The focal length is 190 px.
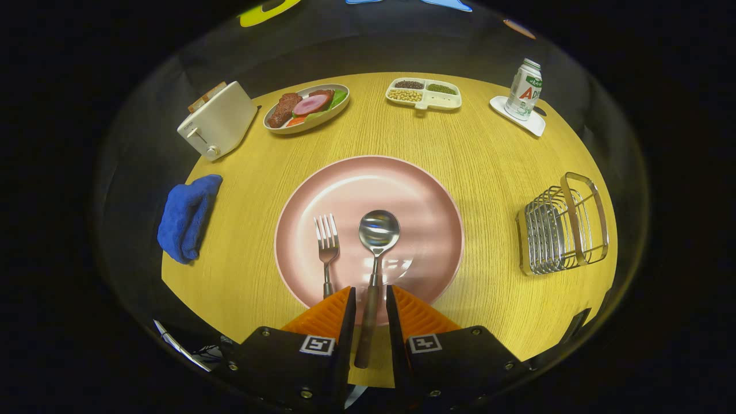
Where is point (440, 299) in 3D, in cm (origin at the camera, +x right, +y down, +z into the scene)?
(7.1, 10.2, 16.9)

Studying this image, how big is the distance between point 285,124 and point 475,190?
38.6cm

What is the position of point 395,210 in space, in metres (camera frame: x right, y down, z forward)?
(0.027, -0.005, 0.213)

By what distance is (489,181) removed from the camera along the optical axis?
0.711 feet

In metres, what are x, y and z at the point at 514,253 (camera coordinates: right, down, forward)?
(0.169, 0.053, 0.173)

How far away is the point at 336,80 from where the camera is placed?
427 mm

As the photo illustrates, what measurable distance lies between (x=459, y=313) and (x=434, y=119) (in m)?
0.34

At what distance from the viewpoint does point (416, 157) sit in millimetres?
247

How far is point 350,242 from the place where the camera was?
206 millimetres

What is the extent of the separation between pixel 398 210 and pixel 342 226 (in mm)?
67

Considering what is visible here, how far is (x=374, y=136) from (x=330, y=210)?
156 millimetres

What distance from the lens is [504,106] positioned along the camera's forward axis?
0.28 meters

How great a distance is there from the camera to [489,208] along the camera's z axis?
202 mm

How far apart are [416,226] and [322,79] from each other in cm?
63.1

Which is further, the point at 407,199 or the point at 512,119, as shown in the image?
the point at 512,119

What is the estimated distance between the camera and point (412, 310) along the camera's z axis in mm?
104

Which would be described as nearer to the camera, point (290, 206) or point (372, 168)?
point (290, 206)

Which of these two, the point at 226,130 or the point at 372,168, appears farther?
the point at 226,130

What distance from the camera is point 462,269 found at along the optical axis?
179 mm

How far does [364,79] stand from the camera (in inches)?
15.64

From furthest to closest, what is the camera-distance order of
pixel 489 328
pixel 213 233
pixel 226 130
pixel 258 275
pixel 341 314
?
pixel 226 130 > pixel 213 233 > pixel 258 275 > pixel 489 328 > pixel 341 314

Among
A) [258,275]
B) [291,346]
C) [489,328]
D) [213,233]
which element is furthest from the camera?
[213,233]

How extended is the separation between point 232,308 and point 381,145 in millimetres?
365
